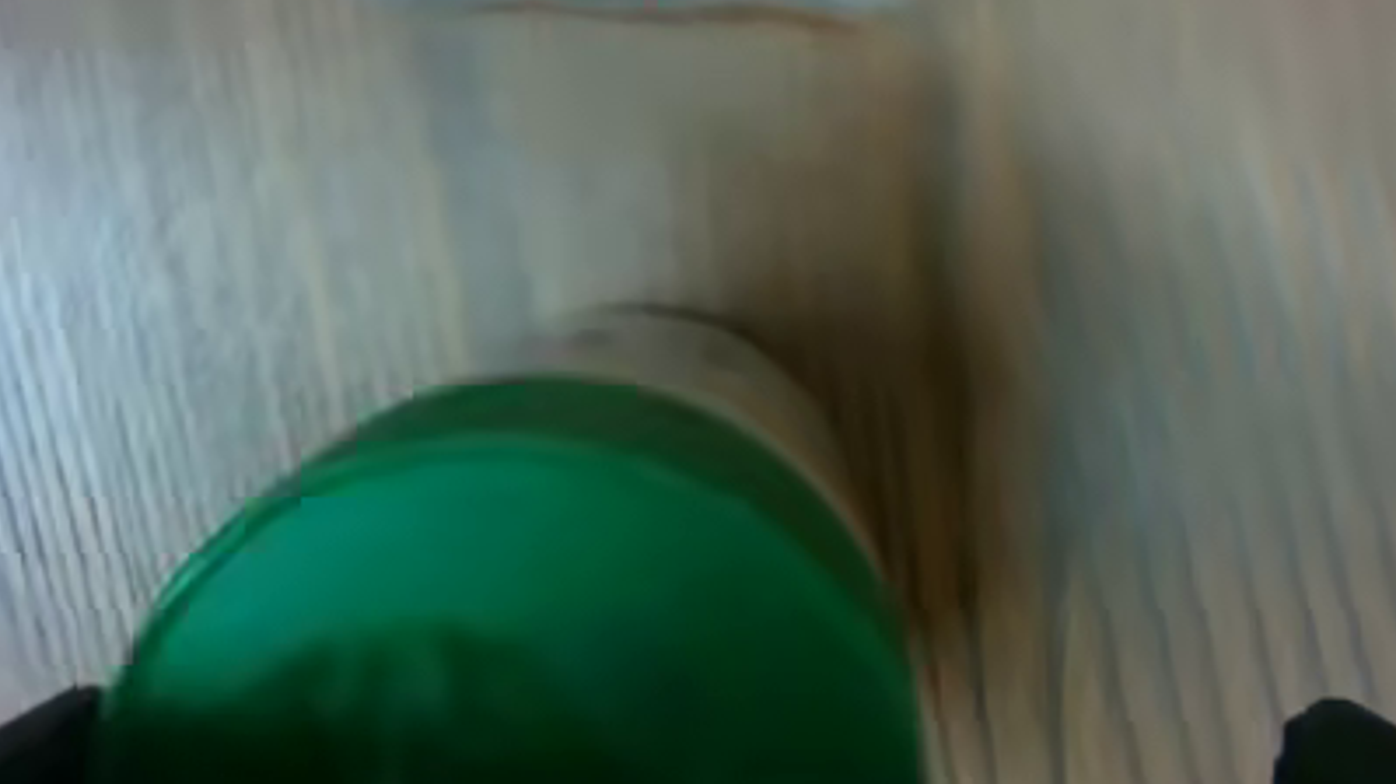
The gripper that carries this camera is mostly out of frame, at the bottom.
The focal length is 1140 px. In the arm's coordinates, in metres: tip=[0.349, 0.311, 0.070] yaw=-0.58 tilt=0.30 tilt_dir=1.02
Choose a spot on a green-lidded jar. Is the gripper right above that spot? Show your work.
Green-lidded jar: pixel (512, 733)
Going straight down, the gripper lands at: (736, 755)
Error right in the image ≈ -0.015 m
Error up in the image ≈ 0.010 m
Image right, in the arm's axes = (cos(yaw), sin(yaw)) = (cos(-0.58), sin(-0.58)) = (0.836, -0.548)
Image up, in the arm's axes = (-sin(yaw), cos(yaw)) = (0.548, 0.836)
Move = error right × image right + error up × image up = -0.015 × (0.836, -0.548) + 0.010 × (0.548, 0.836) = (-0.007, 0.017) m
Target = tip + move = (0.349, 0.311) + (-0.007, 0.017) = (0.342, 0.328) m
Distance to move = √((-0.007)² + 0.017²) = 0.018 m
Lined up (within 0.02 m)? 0.018 < 0.02, so yes
